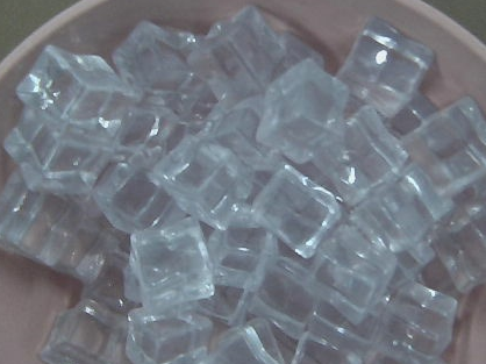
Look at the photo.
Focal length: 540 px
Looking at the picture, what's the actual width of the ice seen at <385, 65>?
I'd put it at 2.4 cm.
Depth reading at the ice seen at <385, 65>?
Its depth is about 17.3 cm.
